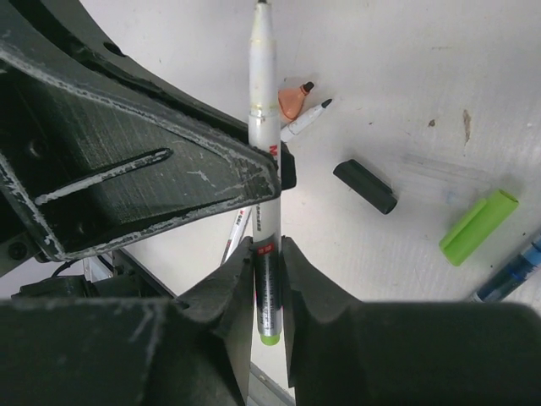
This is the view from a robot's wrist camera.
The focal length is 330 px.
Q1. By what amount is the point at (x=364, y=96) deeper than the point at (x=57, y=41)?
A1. 8.9 centimetres

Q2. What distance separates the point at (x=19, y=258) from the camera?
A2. 11.1 centimetres

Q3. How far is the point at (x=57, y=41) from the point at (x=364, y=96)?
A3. 15.3 centimetres

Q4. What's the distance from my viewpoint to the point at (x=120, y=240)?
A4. 11.2 centimetres

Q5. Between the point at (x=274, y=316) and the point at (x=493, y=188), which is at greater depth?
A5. The point at (x=493, y=188)

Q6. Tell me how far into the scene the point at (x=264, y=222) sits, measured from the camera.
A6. 11.5 centimetres

